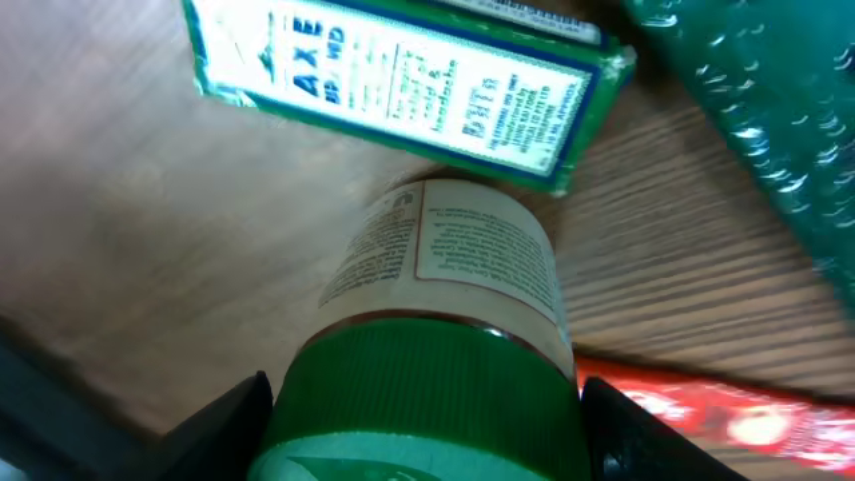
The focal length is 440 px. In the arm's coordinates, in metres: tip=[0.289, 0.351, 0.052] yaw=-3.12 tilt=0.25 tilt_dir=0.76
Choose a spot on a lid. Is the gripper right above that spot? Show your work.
Lid: at (428, 400)
Going straight down, the gripper lands at: (459, 238)
Offset right in the picture ≈ 0.005 m, ignoring height (the point only appears left of the landing spot because of the viewpoint)
Offset up in the picture ≈ 0.027 m, ignoring height (the point only appears below the landing spot because of the viewpoint)
Picture right, in the arm's axes = (cos(yaw), sin(yaw)) = (cos(-3.12), sin(-3.12)) = (-1.000, -0.022)
Picture up, in the arm's axes = (-sin(yaw), cos(yaw)) = (0.022, -1.000)
Move = offset right × picture right + offset up × picture up = 0.005 × (-1.000, -0.022) + 0.027 × (0.022, -1.000) = (-0.004, -0.027) m
Target = tip + move = (0.289, 0.351) + (-0.004, -0.027) = (0.285, 0.324) m
Distance to move = √((-0.004)² + (-0.027)²) = 0.027 m
Lined up (within 0.02 m)? 0.027 ≥ 0.02, so no
